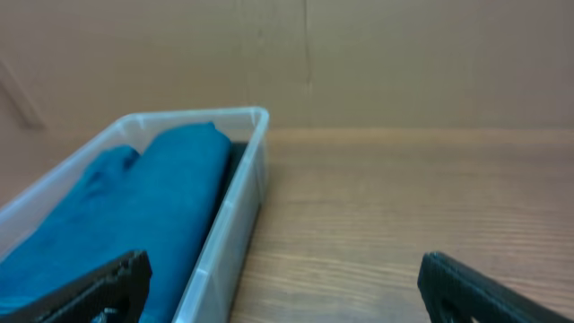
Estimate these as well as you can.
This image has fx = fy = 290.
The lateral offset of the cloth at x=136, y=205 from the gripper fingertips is 16 centimetres left.
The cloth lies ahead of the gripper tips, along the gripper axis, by 19 centimetres.
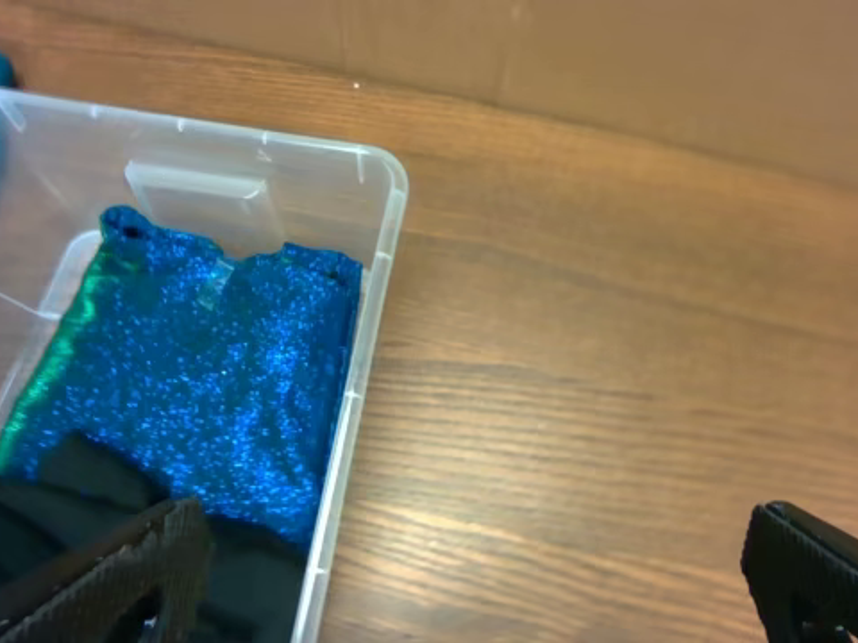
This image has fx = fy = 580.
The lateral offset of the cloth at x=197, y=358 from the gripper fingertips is 17 centimetres left.
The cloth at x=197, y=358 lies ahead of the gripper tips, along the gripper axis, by 24 centimetres.
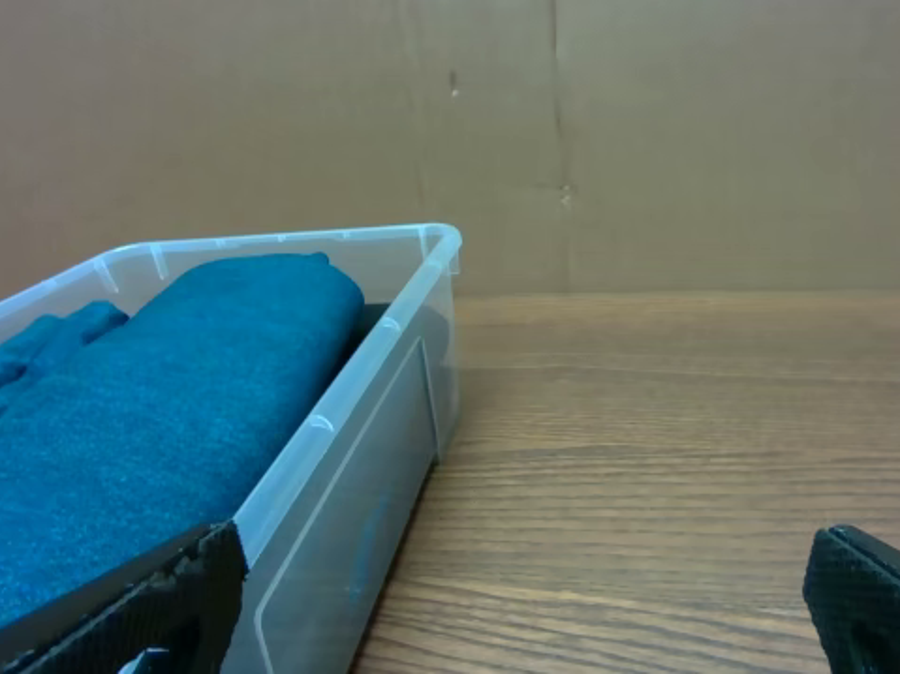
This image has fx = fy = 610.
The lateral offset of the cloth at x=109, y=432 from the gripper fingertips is 16 centimetres left.
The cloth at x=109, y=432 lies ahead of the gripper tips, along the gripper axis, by 12 centimetres.
